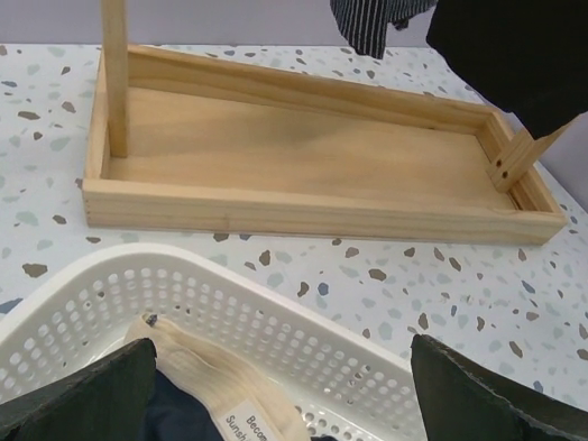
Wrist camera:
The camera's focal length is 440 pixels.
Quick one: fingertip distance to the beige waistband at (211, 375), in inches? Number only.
7.9
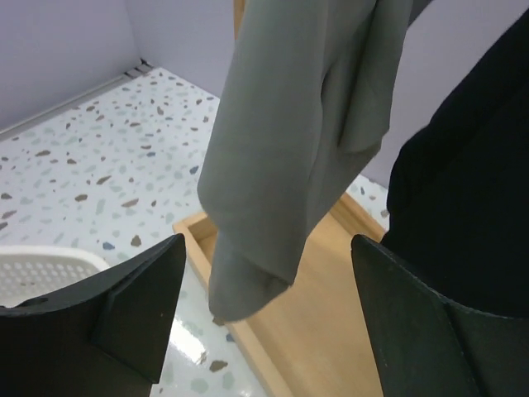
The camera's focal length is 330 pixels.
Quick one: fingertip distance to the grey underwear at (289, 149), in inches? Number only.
2.4
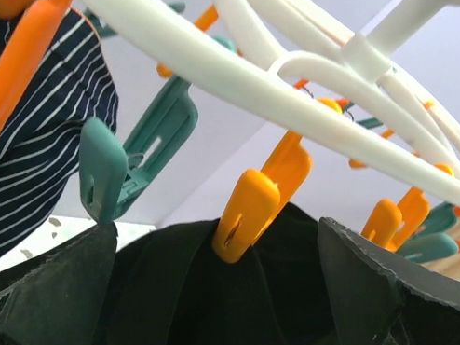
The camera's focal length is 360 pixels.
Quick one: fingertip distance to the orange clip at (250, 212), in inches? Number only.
1.1
